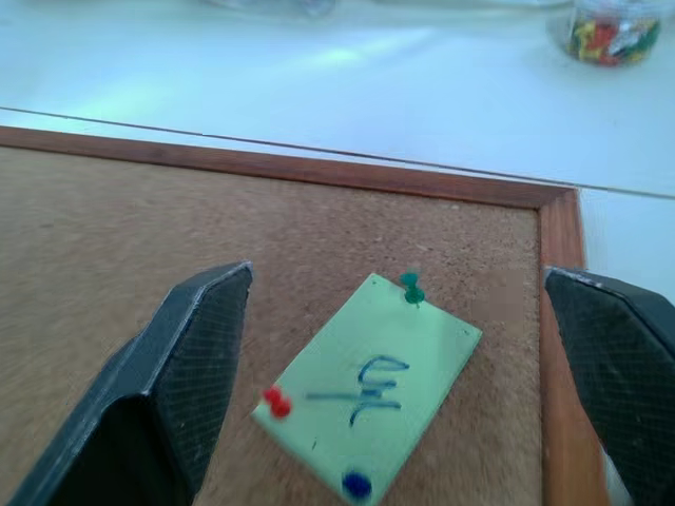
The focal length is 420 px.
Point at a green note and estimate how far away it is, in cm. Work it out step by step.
Position in the image: (371, 380)
Endpoints: (310, 466), (414, 304)
Span in pixels = sqrt((414 - 310)**2 + (466 - 304)**2) = 193 px
Actual span ~ 7.1 cm
Depth = focal length * actual span / span in pixels = 420 * 7.1 / 193 = 15.5 cm
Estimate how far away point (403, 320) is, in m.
0.17
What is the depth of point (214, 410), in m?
0.07
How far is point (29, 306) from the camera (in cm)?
18.7
